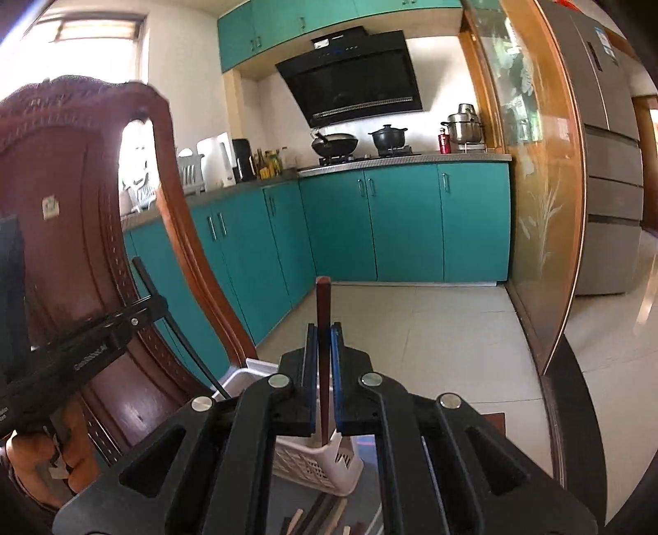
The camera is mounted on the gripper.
How far away does the dark red-brown chopstick @ <323, 313> sit from the point where this was shot (mm)? Leave out the unit.
Answer:
109
What's the distance to pixel <354, 178> from the camera position (mm)? Leave out the unit.
Answer:
1372
Which of pixel <420, 117> and pixel <477, 461> is the camera farther from?
Answer:
pixel <420, 117>
Estimate how far from the lens pixel <126, 261> is. Answer in mm. Leave out the unit.
Answer:
229
I want to know how far pixel <228, 262> is from the camera. Answer in mm. Leave out the unit.
Answer:
991
